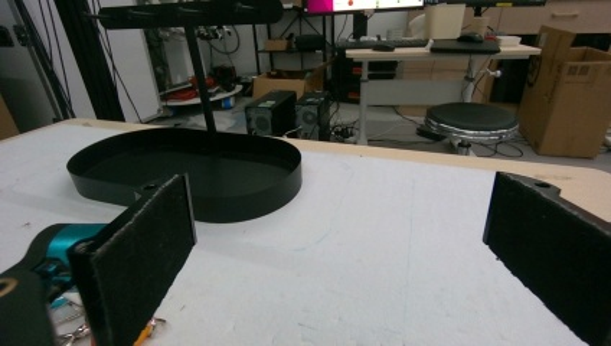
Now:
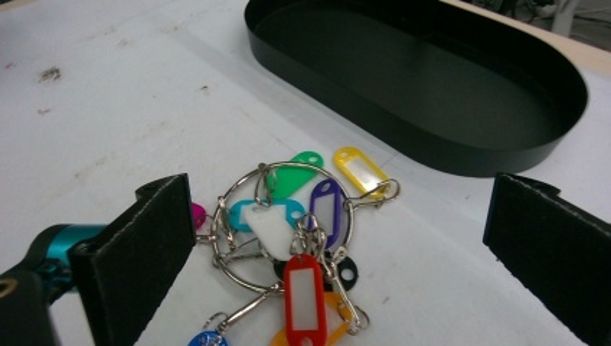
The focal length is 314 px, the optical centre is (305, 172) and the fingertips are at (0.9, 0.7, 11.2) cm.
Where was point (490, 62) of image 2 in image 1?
[261, 159]
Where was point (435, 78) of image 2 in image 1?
[226, 175]
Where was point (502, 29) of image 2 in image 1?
[260, 139]
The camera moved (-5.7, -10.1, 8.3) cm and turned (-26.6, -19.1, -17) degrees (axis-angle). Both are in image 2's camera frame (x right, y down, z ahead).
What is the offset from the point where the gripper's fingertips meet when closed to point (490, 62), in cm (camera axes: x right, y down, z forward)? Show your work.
Match in image 1: (261, 159)
Lens distortion: small
With the camera's turn undone = (261, 159) rotated by (26.6, 19.1, 17) degrees = (400, 0)
Parallax in x = 400 - 490 = -90 px
Pixels from centre = 400 - 305 = 95 px
Depth = (focal length * move right - pixels from centre * move ahead) / parallax = (314 * (-5.7) - 95 * 8.3) / (-90) = (-1789.8 - 788.5) / (-90) = -2578.3 / (-90) = 28.6 cm
Right of the camera: about 17.0 cm
Down from the camera: about -10.1 cm
From the fingertips = (right, down, depth) - fingertips = (17.0, -10.1, 28.6) - (0.9, 0.7, 11.2) = (16.1, -10.8, 17.4) cm
Between the fingers? no
